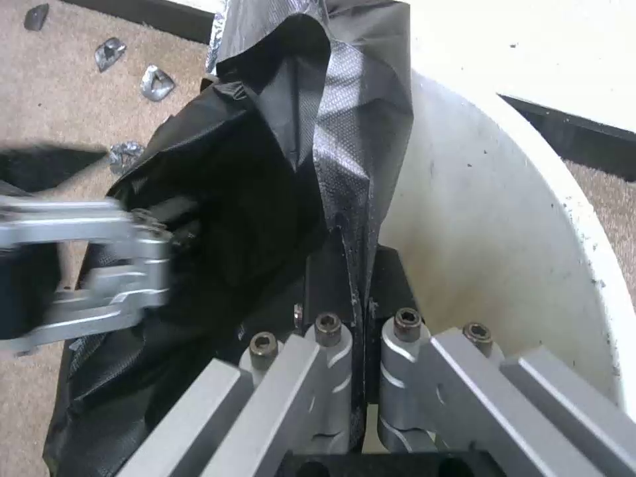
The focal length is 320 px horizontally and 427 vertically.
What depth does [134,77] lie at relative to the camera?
0.595 metres

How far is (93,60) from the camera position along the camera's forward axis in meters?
0.617

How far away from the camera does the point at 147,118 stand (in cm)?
56.0

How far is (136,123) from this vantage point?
56.0cm

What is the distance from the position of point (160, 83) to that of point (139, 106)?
0.159ft

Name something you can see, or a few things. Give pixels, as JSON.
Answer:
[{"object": "trash bin", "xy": [504, 218]}]

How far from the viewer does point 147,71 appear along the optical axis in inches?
23.34

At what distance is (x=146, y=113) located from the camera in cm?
56.3

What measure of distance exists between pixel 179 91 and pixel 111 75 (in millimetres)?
150

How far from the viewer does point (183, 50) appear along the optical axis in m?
0.602

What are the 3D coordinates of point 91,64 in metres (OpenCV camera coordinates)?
(-0.441, -0.254, 0.614)

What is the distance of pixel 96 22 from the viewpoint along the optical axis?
64.7 cm

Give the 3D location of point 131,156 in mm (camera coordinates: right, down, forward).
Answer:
(-315, -104, 534)
